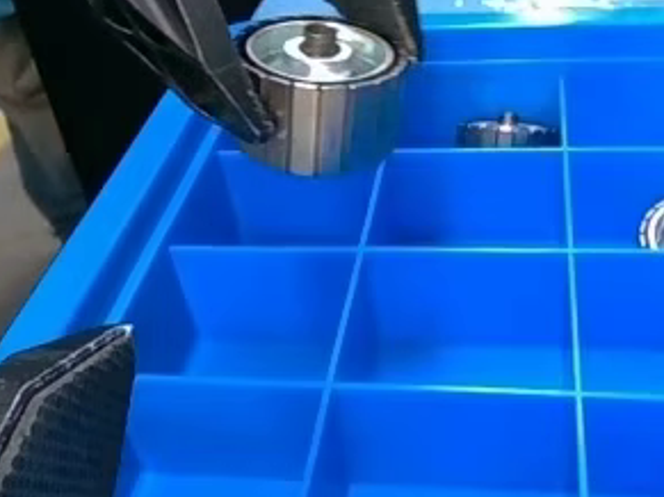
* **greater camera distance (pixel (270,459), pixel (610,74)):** pixel (610,74)
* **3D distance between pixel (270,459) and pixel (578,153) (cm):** 13
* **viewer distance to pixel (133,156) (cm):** 27
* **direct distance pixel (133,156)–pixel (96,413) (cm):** 19
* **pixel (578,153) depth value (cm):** 27
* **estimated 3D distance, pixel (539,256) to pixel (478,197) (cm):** 4
